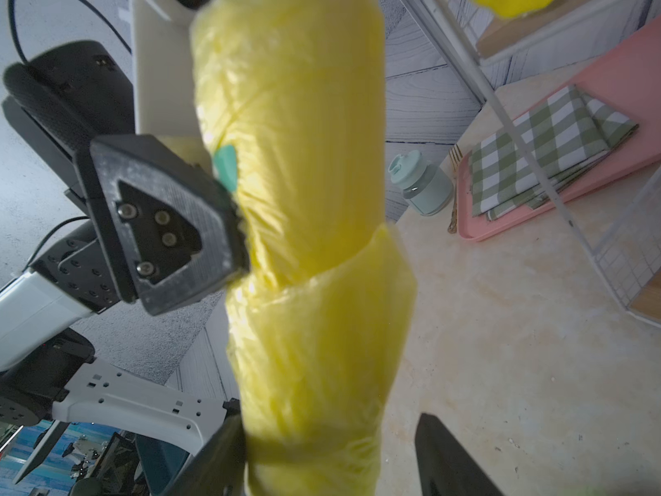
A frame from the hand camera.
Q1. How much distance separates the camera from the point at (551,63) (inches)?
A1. Its depth is about 19.2 inches.

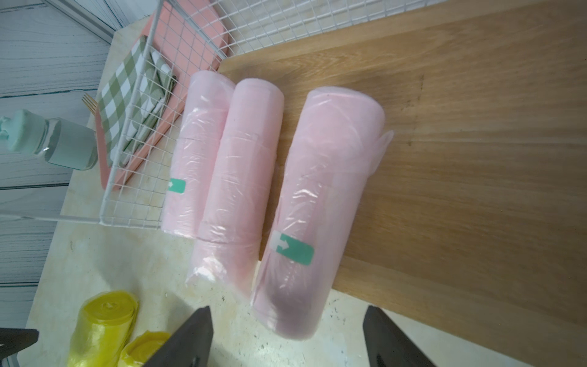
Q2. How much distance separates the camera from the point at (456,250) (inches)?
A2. Its depth is about 4.4 inches.

